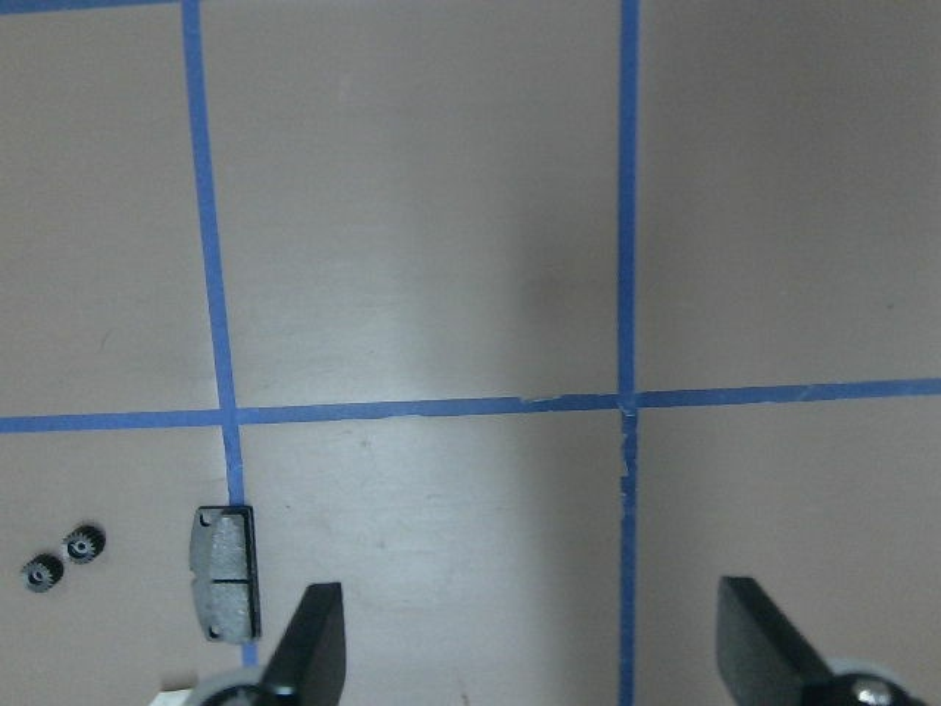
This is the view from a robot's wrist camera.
### From the wrist camera, does the gear @ (40, 574) show up left or right of the gripper?
Options: left | right
left

### In the direction the gripper is pointing, how far off is the gear @ (40, 574)?
Options: 25.3 cm | 13.0 cm
25.3 cm

